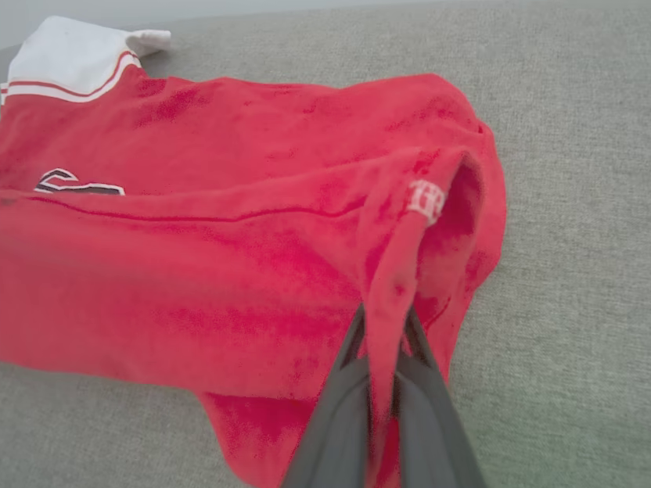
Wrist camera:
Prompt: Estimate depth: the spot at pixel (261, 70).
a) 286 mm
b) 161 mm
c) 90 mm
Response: a

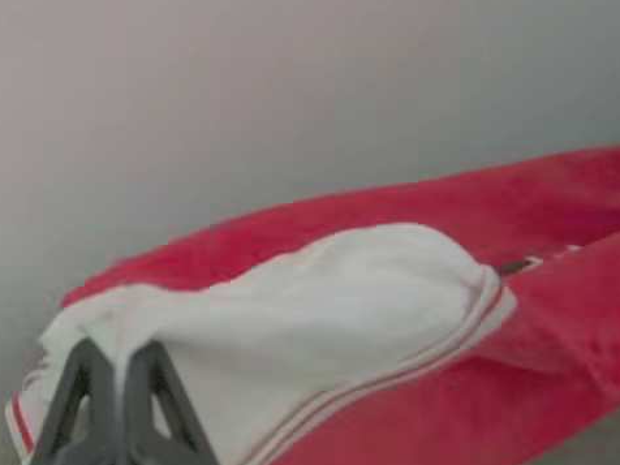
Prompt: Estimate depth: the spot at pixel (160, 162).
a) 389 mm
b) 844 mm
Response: a

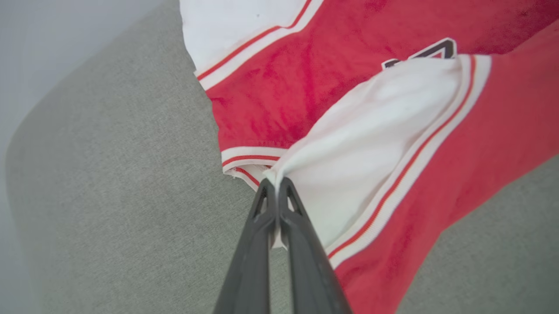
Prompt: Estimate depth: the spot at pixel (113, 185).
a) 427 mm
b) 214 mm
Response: b

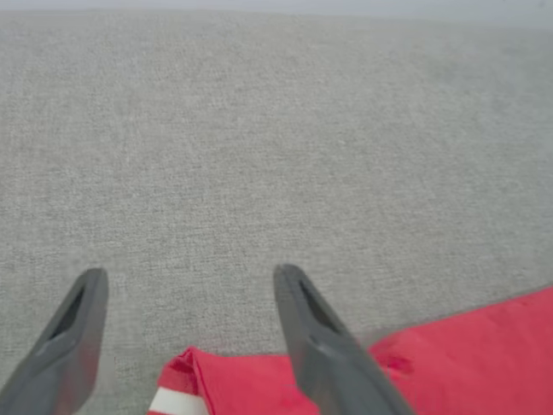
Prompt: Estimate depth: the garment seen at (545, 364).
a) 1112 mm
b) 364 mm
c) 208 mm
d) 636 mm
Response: c

